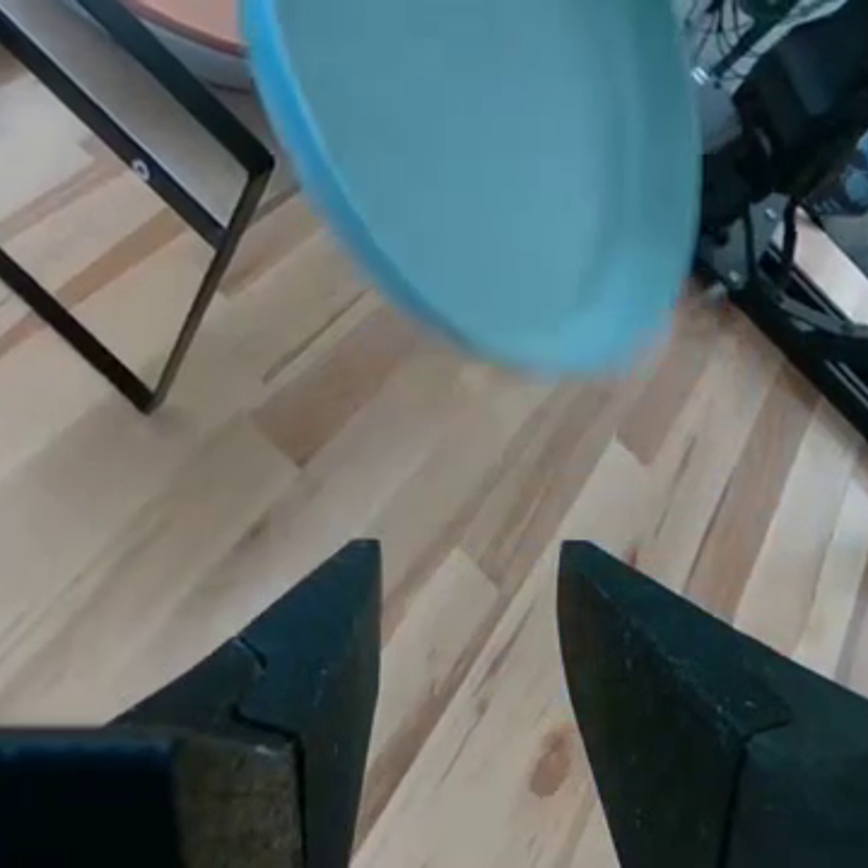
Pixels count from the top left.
[request] For a straight-on approach to the light blue plate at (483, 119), what lateral and vertical repositioning does the gripper need first? Measure in mm. Count right and up as positive.
[reply] [11, 66]
[request] Along the approach direction, how far is the light blue plate past the fingertips? Measure in mm.
[reply] 159
